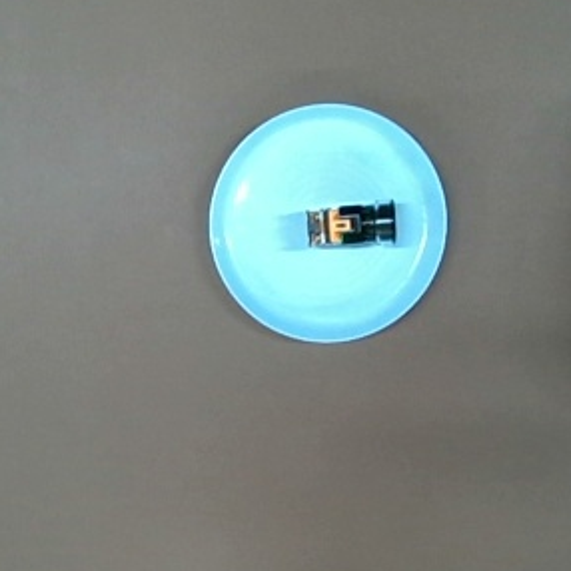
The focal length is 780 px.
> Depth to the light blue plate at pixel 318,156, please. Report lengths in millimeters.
606
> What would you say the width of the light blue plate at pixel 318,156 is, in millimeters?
184
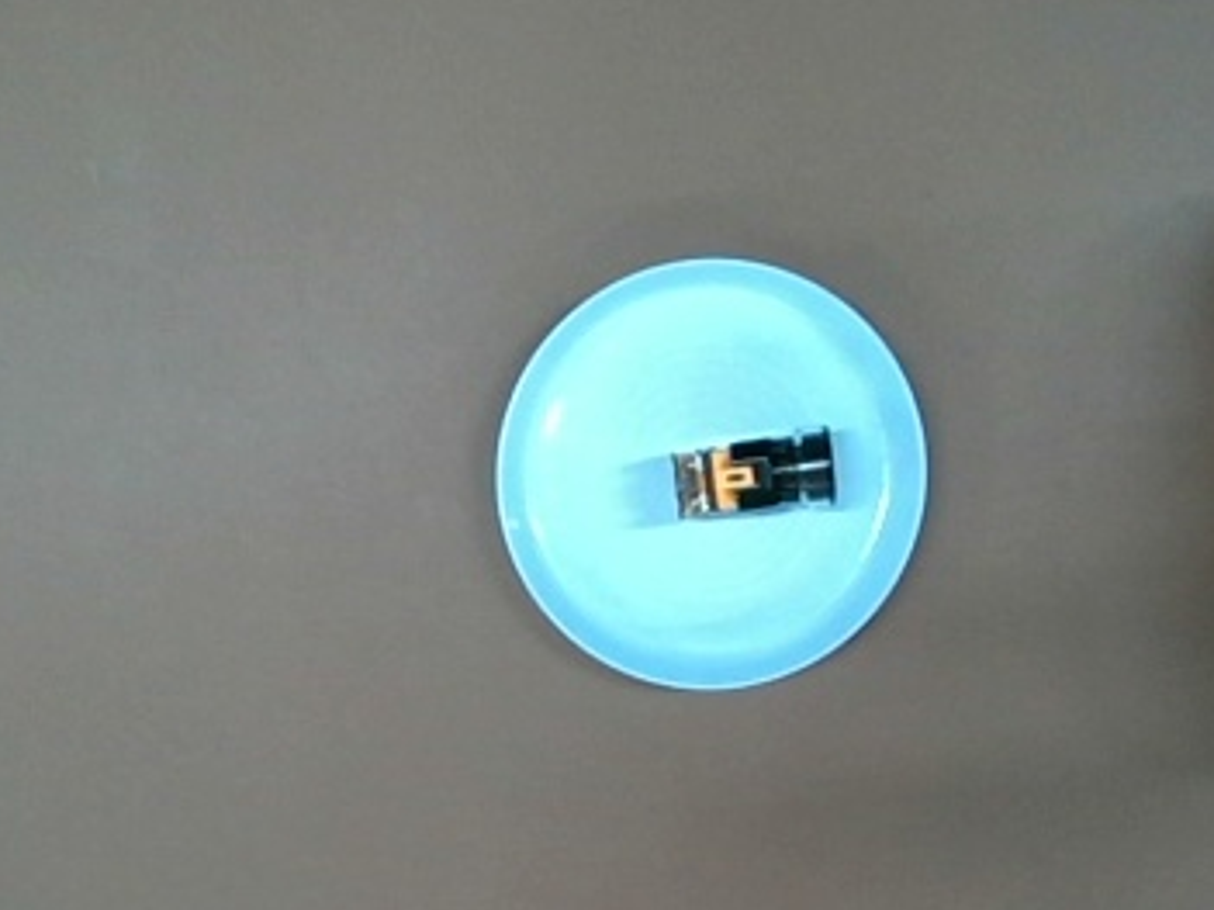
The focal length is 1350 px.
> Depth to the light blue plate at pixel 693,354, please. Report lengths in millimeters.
581
